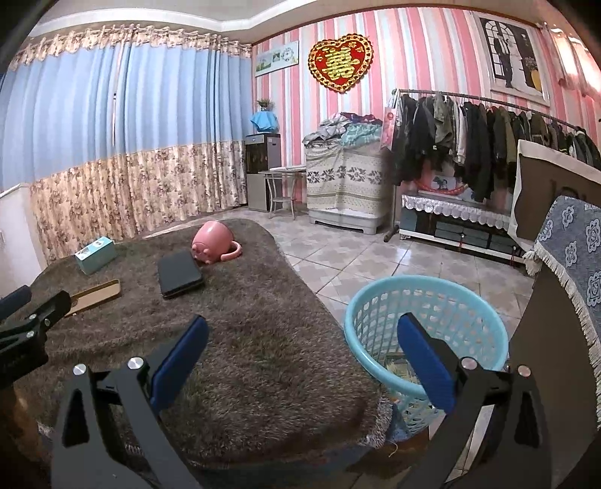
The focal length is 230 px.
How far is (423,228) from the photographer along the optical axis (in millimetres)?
1802

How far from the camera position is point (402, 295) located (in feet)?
1.242

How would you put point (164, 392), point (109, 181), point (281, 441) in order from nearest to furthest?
point (164, 392)
point (281, 441)
point (109, 181)

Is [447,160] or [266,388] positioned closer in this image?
[266,388]

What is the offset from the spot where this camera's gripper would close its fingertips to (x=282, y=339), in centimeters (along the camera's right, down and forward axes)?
(-2.3, 7.0, 12.5)

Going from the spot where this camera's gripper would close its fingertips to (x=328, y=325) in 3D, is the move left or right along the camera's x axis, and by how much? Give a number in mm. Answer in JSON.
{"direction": "right", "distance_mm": 33}

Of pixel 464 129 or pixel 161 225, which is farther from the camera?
pixel 161 225

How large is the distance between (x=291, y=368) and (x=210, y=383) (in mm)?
88

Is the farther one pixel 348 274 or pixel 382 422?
pixel 348 274

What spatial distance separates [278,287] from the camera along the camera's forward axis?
14.43 inches

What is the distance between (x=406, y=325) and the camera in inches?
3.70

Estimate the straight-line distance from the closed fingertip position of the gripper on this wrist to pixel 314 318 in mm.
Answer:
168

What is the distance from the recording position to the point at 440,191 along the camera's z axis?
1.858m

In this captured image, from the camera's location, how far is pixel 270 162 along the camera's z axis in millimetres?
2761

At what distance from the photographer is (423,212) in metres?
1.765

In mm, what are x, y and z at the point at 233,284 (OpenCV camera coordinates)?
(-112, 61, 366)

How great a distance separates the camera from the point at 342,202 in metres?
2.084

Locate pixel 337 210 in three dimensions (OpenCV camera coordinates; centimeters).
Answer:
(34.0, -34.1, 212.6)

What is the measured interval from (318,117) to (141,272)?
8.531ft

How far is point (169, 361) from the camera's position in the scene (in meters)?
0.065

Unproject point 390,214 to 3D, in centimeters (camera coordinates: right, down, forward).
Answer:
(87.7, -31.8, 214.1)

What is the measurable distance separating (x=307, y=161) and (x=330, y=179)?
0.334 m

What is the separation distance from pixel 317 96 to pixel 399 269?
7.074 ft

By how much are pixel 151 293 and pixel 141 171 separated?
2354mm

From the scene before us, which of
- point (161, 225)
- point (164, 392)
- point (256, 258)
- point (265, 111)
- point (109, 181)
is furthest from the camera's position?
point (265, 111)

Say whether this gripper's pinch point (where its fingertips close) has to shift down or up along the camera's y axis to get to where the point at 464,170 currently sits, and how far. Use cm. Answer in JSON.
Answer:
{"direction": "up", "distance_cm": 62.6}

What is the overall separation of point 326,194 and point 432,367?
84.86 inches
